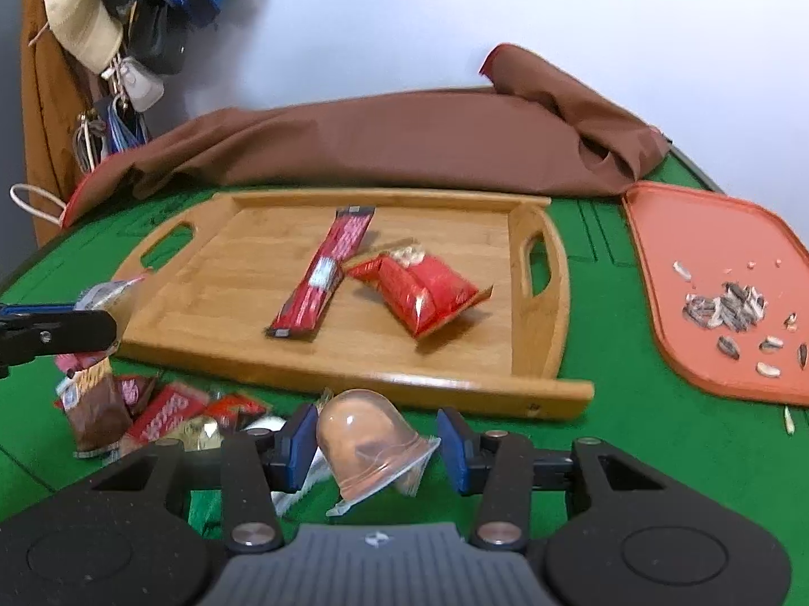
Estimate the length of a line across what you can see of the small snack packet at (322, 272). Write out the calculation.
Physical size ≈ 2.6 cm
Endpoints: (310, 265), (340, 283)
Apparent size = √((340 − 310)² + (283 − 265)²) = 35 px
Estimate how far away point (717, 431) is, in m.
0.19
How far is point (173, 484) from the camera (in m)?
0.07
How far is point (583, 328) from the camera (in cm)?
27.4
